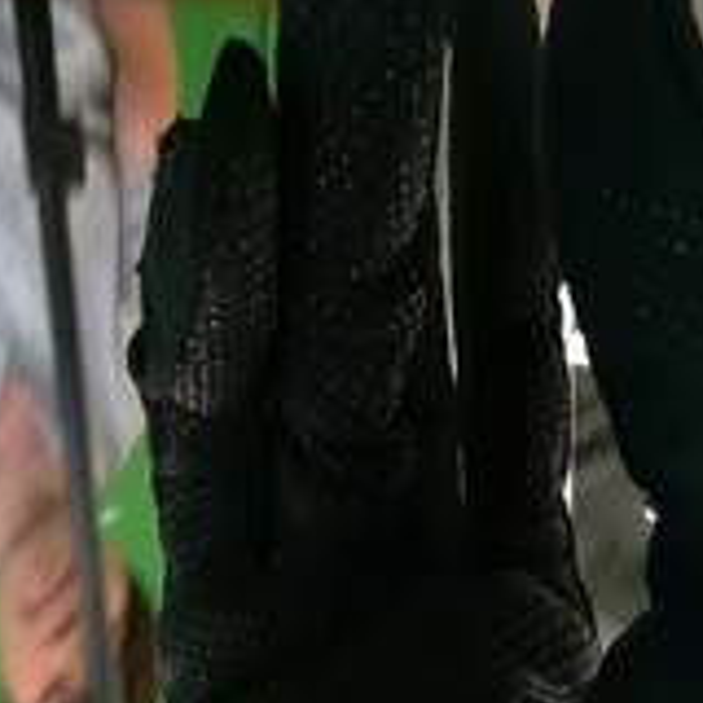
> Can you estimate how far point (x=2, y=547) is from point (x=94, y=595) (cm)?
~35.8 cm
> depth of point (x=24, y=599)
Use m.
The depth is 0.633 m.
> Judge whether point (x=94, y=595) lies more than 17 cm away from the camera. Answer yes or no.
yes
